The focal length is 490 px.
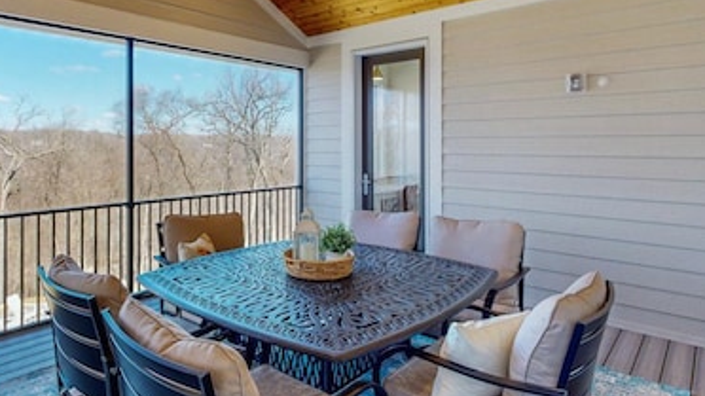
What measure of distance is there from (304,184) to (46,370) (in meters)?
3.37

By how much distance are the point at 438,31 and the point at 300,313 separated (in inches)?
138

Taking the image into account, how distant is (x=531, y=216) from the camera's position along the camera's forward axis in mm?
4423

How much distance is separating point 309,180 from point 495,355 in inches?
166

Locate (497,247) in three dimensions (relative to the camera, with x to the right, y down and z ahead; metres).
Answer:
(0.91, 0.29, 3.34)

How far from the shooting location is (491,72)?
4454 mm

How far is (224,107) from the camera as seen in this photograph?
18.0 feet

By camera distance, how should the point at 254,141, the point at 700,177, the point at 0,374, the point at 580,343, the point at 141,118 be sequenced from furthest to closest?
the point at 254,141, the point at 141,118, the point at 700,177, the point at 0,374, the point at 580,343

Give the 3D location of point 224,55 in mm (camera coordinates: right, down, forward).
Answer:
(-1321, -1461, 4796)

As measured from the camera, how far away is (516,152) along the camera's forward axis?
4.42m

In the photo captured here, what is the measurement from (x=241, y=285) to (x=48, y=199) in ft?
9.89

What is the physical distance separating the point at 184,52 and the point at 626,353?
14.2 feet

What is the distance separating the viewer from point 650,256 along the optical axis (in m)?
3.91

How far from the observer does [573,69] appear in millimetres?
4055

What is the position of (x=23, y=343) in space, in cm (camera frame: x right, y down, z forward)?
(-235, 103, 343)

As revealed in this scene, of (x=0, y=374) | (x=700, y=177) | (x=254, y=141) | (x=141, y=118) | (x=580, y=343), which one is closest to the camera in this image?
(x=580, y=343)

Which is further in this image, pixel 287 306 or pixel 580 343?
pixel 287 306

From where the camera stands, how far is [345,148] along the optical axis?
18.0ft

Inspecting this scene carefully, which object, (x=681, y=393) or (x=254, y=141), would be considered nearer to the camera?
(x=681, y=393)

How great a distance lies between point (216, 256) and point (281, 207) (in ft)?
9.55

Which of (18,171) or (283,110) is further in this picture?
(283,110)

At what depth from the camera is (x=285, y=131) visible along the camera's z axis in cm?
585

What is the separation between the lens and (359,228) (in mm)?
3742
